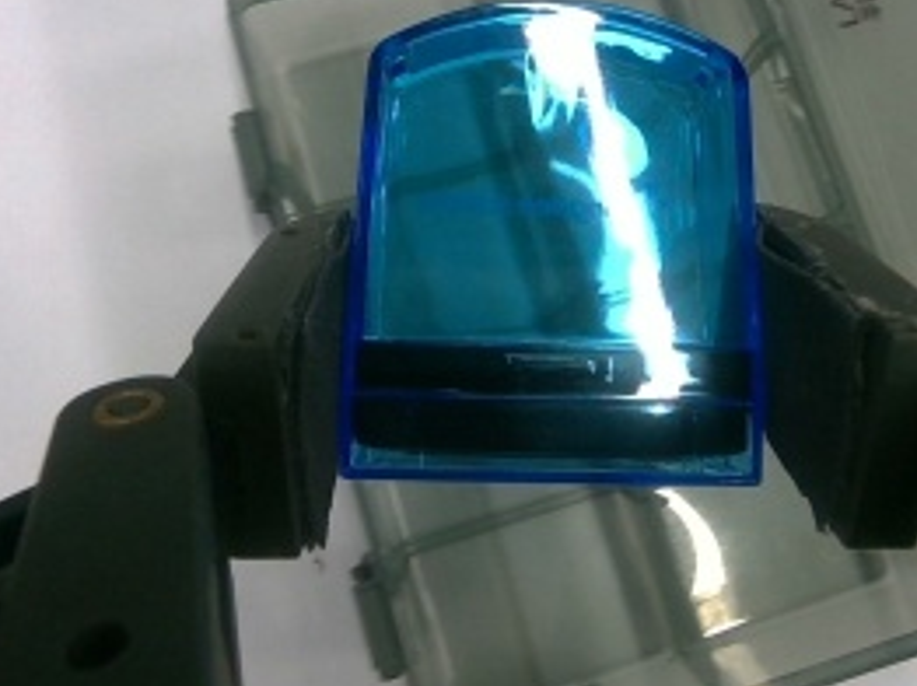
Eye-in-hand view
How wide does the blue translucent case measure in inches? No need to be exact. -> 2
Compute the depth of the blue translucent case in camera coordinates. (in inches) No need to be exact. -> 3
